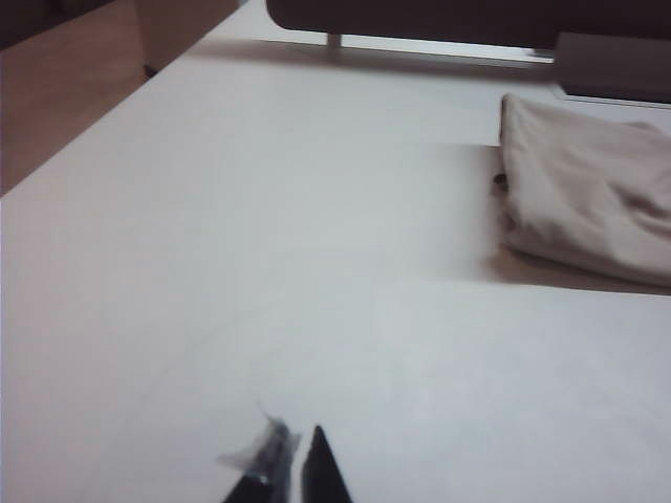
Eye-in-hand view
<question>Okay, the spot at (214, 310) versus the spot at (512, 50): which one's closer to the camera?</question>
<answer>the spot at (214, 310)</answer>
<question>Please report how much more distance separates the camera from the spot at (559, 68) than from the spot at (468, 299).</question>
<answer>38.1cm</answer>
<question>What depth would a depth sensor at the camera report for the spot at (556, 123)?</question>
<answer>44.0cm</answer>
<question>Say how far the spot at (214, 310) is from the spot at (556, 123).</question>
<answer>34.9cm</answer>
